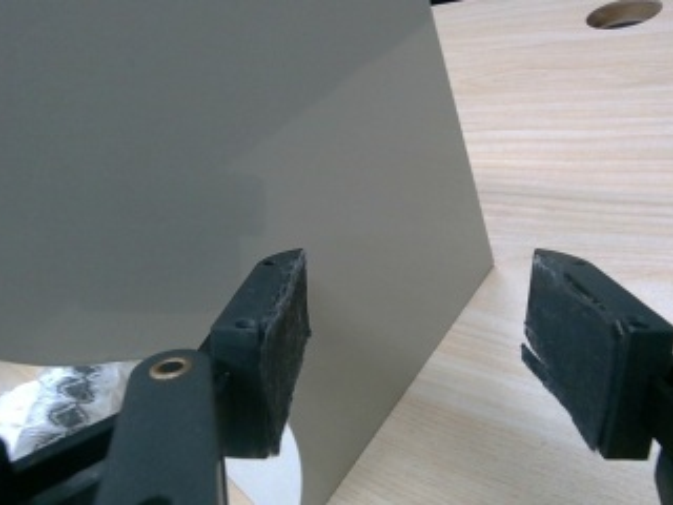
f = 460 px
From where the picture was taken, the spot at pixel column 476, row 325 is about 0.186 m away.
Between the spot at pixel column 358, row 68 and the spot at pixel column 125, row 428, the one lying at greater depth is the spot at pixel column 358, row 68.
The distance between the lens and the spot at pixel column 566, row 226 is 0.203 m.
